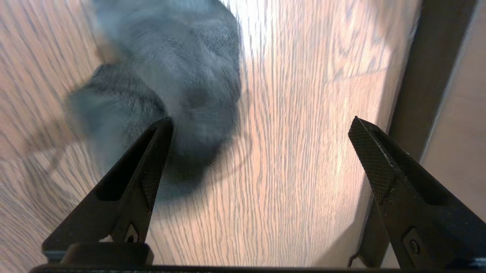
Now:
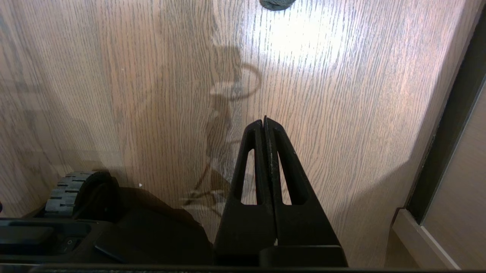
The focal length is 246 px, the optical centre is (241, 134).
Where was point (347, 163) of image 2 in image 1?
[295, 249]
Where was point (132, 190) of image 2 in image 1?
out of view
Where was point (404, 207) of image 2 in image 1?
[356, 254]
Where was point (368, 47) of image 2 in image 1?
[294, 148]
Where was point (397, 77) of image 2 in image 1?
[331, 163]
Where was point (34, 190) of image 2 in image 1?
out of view
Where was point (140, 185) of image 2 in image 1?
out of view
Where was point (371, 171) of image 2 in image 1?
[321, 244]
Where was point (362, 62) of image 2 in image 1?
[290, 164]
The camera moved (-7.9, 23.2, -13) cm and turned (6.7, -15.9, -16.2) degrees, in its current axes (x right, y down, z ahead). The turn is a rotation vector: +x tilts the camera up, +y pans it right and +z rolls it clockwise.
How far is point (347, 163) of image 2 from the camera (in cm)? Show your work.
In image 1: (295, 249)
Lens distortion: small
Corrected for the turn = (295, 249) rotated by (-6.7, 15.9, 16.2) degrees = (333, 322)
Parallax in y = 322 − 163 = 159 px
Pixels from centre = 322 − 134 = 188 px
Depth = (focal length × move down − pixels from centre × move ahead) ÷ parallax = (246 × 23.2 − 188 × (-13)) ÷ 159 = (5707.2 − (-2444)) ÷ 159 = 8151.2 ÷ 159 = 51.3 cm
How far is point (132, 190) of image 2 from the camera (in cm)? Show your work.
In image 1: out of view, so can't triangulate
Depth ≈ 54.3 cm
